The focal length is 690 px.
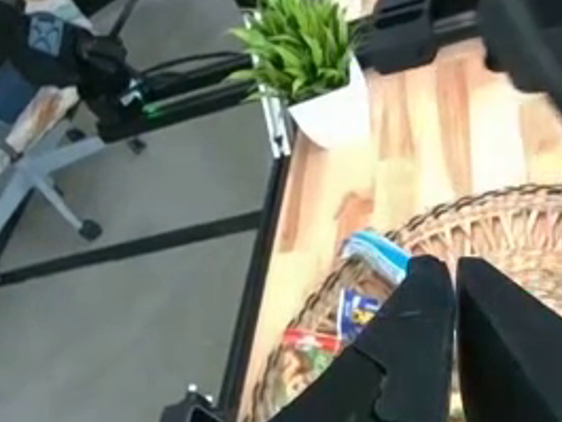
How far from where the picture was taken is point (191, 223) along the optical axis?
2.078 m

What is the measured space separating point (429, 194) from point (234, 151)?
5.473 feet

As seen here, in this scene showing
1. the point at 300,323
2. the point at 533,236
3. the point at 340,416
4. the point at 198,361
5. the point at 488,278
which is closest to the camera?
the point at 340,416

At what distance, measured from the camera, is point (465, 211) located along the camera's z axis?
541 millimetres

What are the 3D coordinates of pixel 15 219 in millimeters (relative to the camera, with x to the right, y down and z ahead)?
(-887, 24, 2546)

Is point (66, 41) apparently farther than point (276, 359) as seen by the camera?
Yes

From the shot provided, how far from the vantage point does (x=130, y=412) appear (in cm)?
171.3

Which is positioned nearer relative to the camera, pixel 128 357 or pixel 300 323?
pixel 300 323

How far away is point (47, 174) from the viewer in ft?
8.075

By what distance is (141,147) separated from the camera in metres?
2.502

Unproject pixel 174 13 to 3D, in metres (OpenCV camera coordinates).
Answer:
(-0.444, -0.855, 3.060)

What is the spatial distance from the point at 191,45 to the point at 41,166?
2.461 ft

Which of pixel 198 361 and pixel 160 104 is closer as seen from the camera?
pixel 160 104

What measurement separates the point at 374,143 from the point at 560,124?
17.8cm

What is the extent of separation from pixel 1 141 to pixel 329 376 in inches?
89.55

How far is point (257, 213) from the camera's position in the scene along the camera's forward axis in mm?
1964

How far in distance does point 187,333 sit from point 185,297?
0.121m

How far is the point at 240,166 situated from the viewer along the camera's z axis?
2.150 metres

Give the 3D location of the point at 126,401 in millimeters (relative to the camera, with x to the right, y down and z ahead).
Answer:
(-354, 449, 1741)

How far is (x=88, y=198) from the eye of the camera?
7.975 feet

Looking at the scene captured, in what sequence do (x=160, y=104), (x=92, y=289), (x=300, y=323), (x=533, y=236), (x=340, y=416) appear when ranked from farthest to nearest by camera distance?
(x=92, y=289), (x=160, y=104), (x=300, y=323), (x=533, y=236), (x=340, y=416)

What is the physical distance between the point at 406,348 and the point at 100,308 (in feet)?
6.629

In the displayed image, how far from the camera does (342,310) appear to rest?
516mm
